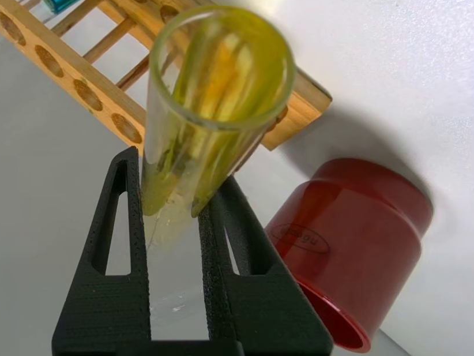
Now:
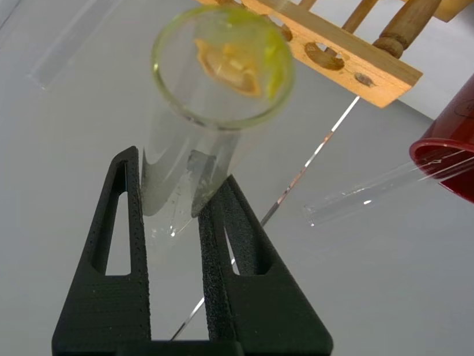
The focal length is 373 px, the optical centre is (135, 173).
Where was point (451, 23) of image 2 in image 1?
[273, 152]
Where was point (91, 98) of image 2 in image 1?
out of view
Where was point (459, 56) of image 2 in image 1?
[279, 178]
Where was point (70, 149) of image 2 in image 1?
out of view
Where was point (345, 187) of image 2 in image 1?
[189, 281]
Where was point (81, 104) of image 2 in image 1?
out of view
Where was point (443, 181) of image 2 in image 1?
hidden
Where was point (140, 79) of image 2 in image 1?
[1, 145]
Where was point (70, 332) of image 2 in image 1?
on the gripper
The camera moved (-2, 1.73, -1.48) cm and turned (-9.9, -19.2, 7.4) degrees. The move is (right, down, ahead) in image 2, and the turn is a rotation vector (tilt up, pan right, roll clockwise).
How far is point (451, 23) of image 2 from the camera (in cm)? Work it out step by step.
Match in image 1: (273, 152)
Lens distortion: small
Corrected for the turn = (273, 152) rotated by (9.9, 19.2, -7.4) degrees = (441, 42)
Shift in y = 42 - 23 = 19 px
Pixels from centre = 42 - 173 = -131 px
Depth = (focal length * move down - pixels from centre * move ahead) / shift = (373 * 1.73 - (-131) * (-1.48)) / 19 = (645.29 - 193.88) / 19 = 451.41 / 19 = 23.8 cm
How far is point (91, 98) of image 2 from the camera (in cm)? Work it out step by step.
Match in image 1: out of view, so can't triangulate
Depth ≈ 45.2 cm
